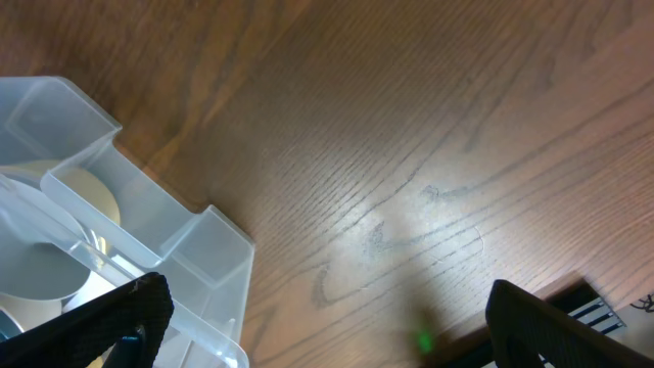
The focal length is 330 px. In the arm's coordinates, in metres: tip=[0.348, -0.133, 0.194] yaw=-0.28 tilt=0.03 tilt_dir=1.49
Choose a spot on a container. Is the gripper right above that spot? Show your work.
Container: at (83, 165)
Spot straight below the gripper: (327, 129)
Offset right in the image ≈ -0.220 m
Offset up in the image ≈ -0.033 m
Image right, in the arm's axes = (cos(yaw), sin(yaw)) = (cos(-0.28), sin(-0.28)) = (0.961, -0.276)
Image up, in the arm's axes = (-sin(yaw), cos(yaw)) = (0.276, 0.961)
Move = offset right · image right + offset up · image up = -0.220 · (0.961, -0.276) + (-0.033) · (0.276, 0.961) = (-0.221, 0.029) m
New position = tip + move = (0.348, -0.133) + (-0.221, 0.029) = (0.127, -0.104) m
Distance to move = √((-0.221)² + 0.029²) = 0.223 m
Lined up (within 0.02 m)? 0.223 ≥ 0.02, so no
